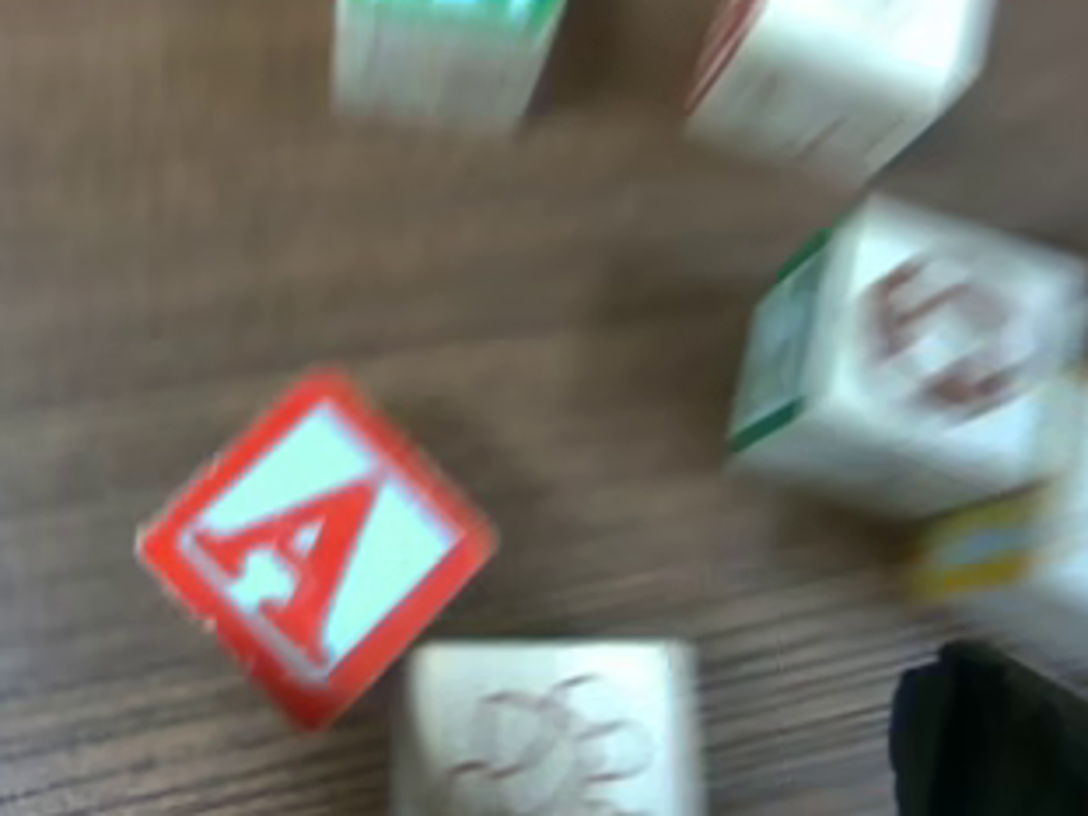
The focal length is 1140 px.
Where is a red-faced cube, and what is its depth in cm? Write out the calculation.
Position in the image: (320, 541)
Edges: (221, 640), (415, 454)
Apparent size = sqrt((415 - 221)**2 + (640 - 454)**2) = 269 px
Physical size ~ 3.0 cm
Depth = focal length * physical size / apparent size = 1140 * 3.0 / 269 = 12.7 cm
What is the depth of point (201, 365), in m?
0.172
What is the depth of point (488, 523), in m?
0.169
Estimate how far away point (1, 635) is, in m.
0.157
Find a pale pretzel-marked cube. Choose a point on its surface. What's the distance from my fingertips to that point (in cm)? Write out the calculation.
Where the fingertips would meet: at (431, 702), depth ~ 9.5 cm
Pale pretzel-marked cube: at (904, 386), depth ~ 14.4 cm
Ahead = object depth - fingertip depth = 14.4 - 9.5 = 4.9 cm
Right of the fingertips ~ 5.9 cm
Down from the fingertips ~ -2.3 cm
Straight-line distance = sqrt(ahead**2 + right**2 + down**2) = sqrt(4.9**2 + 5.9**2 + (-2.3)**2) = 8.0 cm
